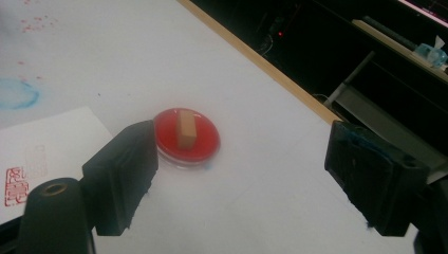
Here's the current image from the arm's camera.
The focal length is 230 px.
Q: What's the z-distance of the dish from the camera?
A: That's 25.1 cm.
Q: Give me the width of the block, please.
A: Looks like 1.8 cm.
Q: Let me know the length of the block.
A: It's 4.1 cm long.
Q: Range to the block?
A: I'd estimate 22.5 cm.
